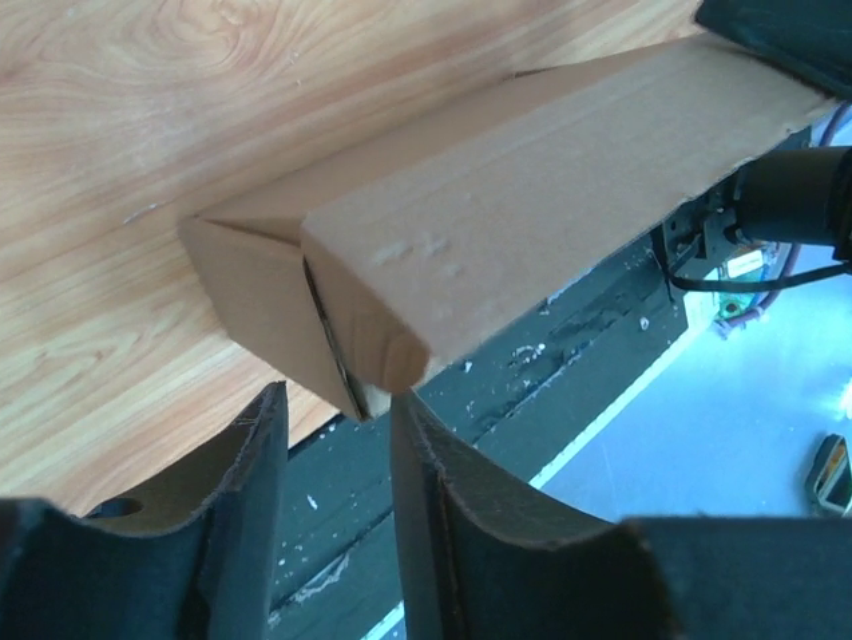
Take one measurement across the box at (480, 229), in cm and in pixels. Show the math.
Real span ≈ 20.3 cm
Opposite edges: (232, 338), (807, 87)
Span in the image = √((807 − 232)² + (338 − 87)²) = 627 px
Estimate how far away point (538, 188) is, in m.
0.145
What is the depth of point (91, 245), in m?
0.194
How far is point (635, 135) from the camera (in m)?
0.160
